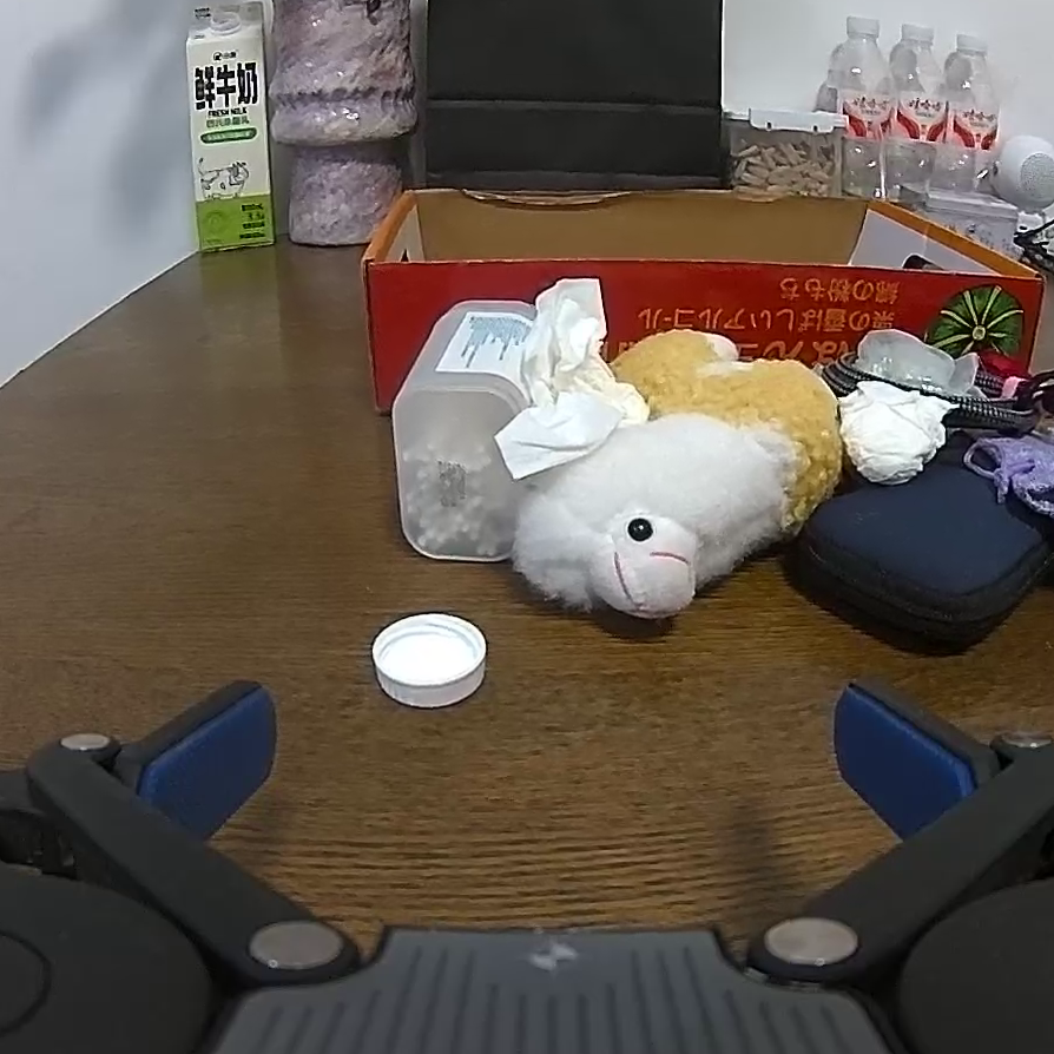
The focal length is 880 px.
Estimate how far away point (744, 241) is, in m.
0.599
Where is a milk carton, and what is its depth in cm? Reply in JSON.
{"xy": [225, 83], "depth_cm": 70.6}
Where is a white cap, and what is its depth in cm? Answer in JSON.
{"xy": [429, 658], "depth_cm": 22.8}
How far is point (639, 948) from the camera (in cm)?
5.9
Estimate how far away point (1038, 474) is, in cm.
25.9
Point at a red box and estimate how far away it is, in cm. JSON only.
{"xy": [783, 275], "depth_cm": 37.5}
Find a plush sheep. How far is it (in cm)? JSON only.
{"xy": [737, 450], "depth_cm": 26.1}
